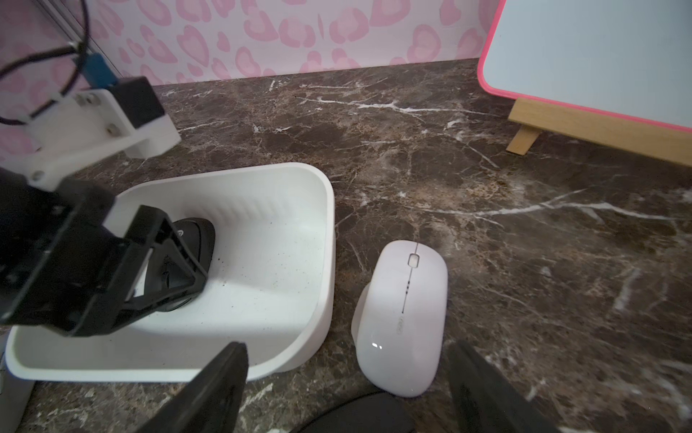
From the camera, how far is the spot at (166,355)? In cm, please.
About 21.0 cm
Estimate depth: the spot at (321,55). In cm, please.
About 49.7 cm
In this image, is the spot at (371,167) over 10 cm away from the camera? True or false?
True
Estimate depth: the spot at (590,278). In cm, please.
About 19.0 cm
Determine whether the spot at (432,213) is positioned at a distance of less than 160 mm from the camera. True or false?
False
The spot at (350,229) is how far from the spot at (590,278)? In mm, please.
About 201 mm
